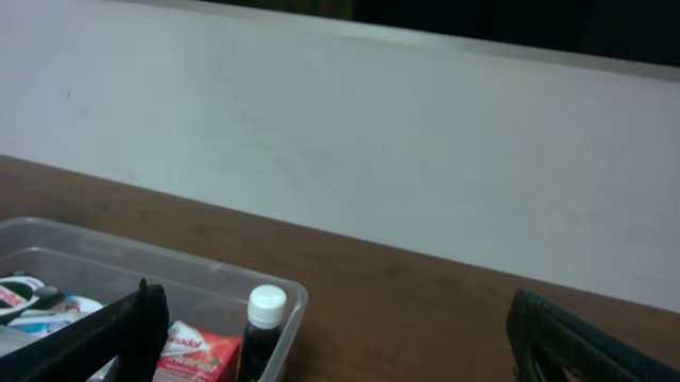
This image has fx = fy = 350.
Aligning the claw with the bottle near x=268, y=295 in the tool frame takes 57 mm left and 123 mm down.
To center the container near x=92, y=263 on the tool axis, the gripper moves 260 mm left and 150 mm down.
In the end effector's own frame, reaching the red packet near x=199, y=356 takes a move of 124 mm left, 191 mm down and 143 mm forward.
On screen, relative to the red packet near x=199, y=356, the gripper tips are higher.
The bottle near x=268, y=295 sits 279 mm from the camera.
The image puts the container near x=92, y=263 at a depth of 361 mm.
